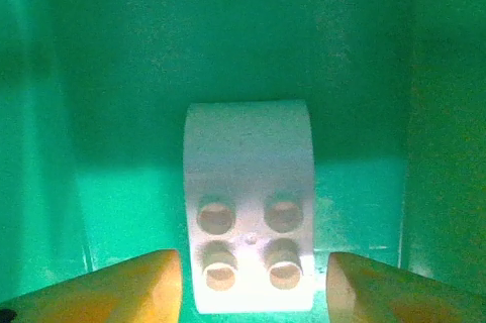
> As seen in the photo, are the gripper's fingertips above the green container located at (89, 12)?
No.
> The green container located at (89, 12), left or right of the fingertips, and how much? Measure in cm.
Left: 4.3cm.
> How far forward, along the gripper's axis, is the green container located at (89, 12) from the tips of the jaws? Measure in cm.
~3.7cm.
